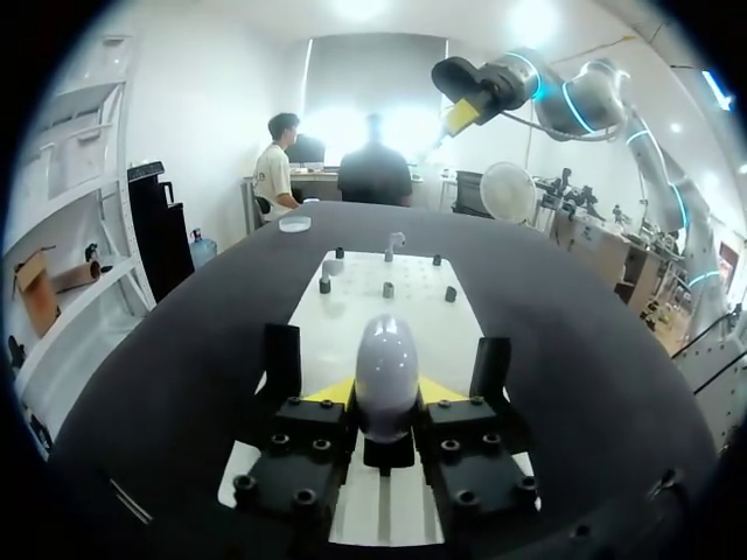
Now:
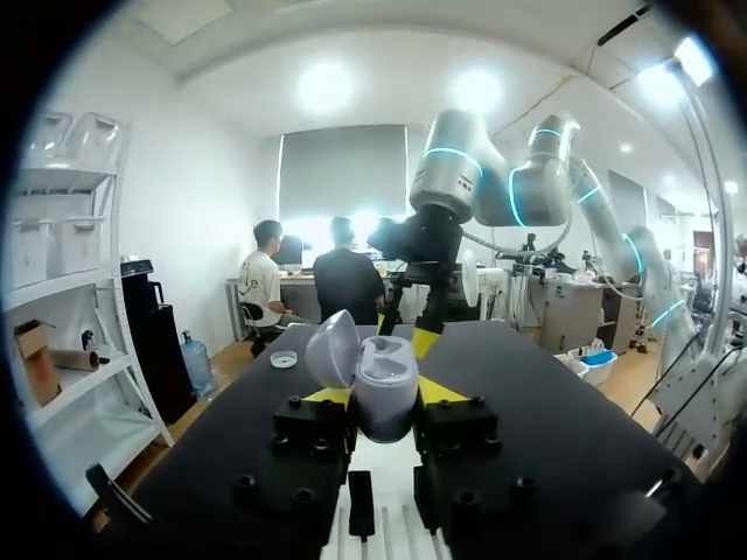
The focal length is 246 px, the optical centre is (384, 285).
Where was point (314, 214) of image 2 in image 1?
[341, 114]
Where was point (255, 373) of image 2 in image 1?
[259, 237]
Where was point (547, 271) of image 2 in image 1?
[578, 209]
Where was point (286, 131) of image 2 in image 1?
[316, 35]
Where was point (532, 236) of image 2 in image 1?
[568, 171]
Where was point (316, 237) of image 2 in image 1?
[342, 137]
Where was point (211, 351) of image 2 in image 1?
[223, 251]
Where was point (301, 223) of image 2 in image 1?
[327, 123]
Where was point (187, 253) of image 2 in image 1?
[202, 153]
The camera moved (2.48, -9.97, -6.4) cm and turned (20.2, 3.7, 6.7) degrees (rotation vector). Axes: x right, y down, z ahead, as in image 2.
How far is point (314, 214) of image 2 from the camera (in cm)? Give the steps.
Match in image 1: (341, 114)
Lens distortion: too large to triangulate
Estimated depth ≈ 272.7 cm
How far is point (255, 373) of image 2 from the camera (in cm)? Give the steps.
Match in image 1: (259, 237)
Lens distortion: too large to triangulate
Estimated depth ≈ 42.2 cm
